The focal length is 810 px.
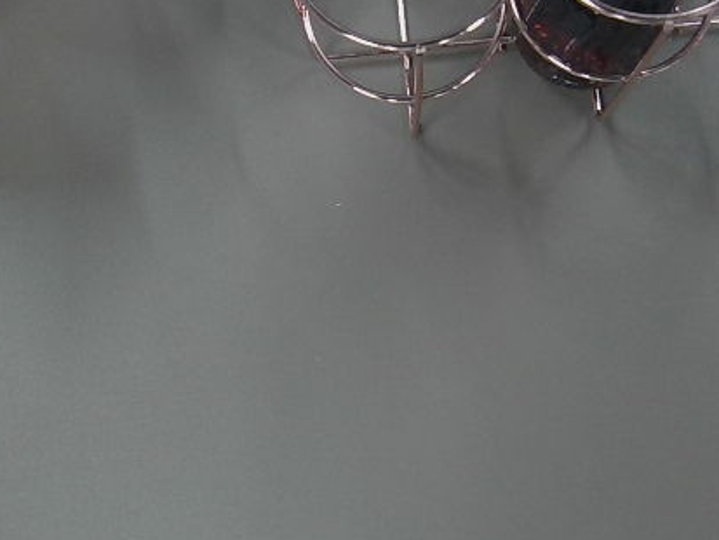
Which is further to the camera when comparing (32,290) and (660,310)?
(32,290)

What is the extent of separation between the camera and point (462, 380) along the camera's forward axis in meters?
0.380

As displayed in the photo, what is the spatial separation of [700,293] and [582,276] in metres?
0.056

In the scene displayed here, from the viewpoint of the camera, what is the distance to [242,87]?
404mm

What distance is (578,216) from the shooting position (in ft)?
1.261

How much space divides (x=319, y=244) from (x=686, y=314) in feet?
0.581

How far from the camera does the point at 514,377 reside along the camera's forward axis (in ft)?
1.241

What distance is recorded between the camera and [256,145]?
1.314 ft

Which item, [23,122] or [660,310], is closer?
[660,310]

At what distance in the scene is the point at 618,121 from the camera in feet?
1.274

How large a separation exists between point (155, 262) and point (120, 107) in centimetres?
8.1

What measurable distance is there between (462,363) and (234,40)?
196 millimetres

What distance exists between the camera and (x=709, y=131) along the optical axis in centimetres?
38.4

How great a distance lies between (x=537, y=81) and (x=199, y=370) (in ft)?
0.707

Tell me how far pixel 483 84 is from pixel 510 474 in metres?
0.187

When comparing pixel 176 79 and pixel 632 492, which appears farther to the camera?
pixel 176 79

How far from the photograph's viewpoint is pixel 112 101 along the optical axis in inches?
16.08

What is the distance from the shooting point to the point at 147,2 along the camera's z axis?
0.413 metres

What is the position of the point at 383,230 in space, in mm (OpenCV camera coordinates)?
(12, -19, 391)

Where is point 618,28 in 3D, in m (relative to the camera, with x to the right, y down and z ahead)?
(0.106, -0.098, 0.322)

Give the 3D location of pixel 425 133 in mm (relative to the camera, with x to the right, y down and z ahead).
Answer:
(33, -67, 395)
